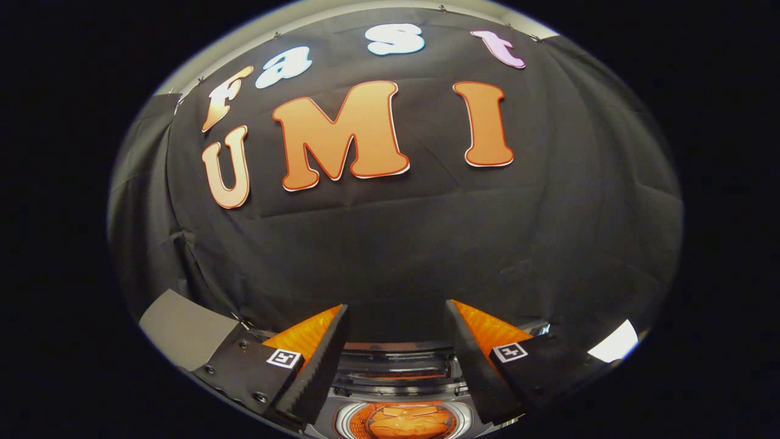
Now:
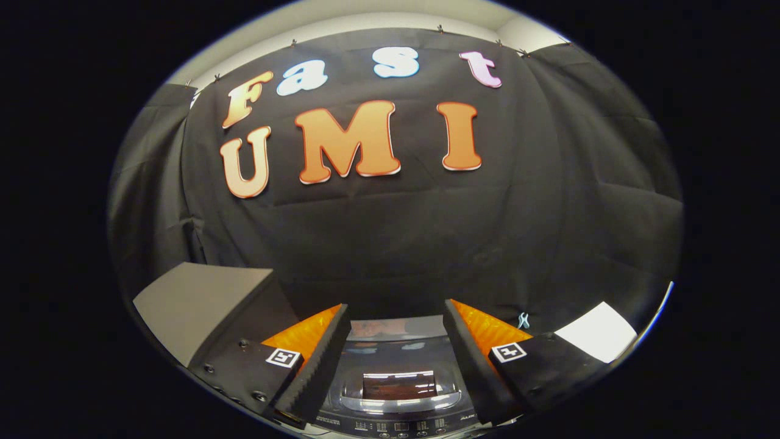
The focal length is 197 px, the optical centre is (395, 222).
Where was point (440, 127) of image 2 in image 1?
[460, 112]
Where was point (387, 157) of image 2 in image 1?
[391, 152]
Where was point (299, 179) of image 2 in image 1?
[282, 186]
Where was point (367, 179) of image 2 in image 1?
[367, 182]
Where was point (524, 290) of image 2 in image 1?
[549, 300]
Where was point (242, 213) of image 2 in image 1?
[231, 226]
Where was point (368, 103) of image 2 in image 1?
[362, 85]
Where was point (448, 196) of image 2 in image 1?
[472, 201]
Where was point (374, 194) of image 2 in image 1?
[377, 202]
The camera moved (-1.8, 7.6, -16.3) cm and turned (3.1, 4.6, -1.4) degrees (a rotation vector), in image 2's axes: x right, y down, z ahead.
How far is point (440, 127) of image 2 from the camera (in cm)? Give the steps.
In image 1: (460, 112)
Lens distortion: too large to triangulate
Depth by eye ≈ 65.2 cm
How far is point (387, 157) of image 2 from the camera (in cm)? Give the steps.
In image 1: (391, 152)
Lens distortion: too large to triangulate
Depth by eye ≈ 67.5 cm
